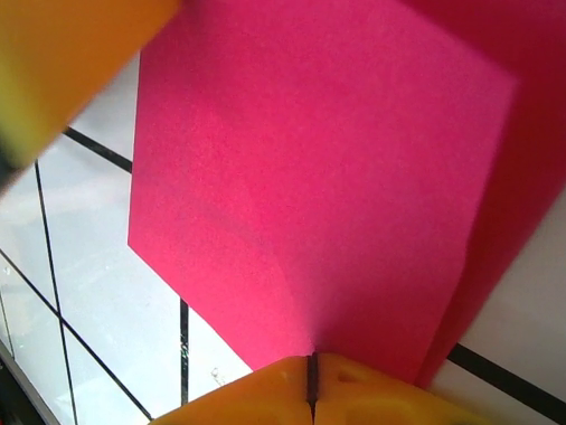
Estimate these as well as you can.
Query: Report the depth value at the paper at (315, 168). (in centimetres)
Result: 7.8
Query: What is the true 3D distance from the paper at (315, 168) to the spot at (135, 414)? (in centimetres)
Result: 15.1
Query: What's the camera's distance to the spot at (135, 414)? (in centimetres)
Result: 18.0
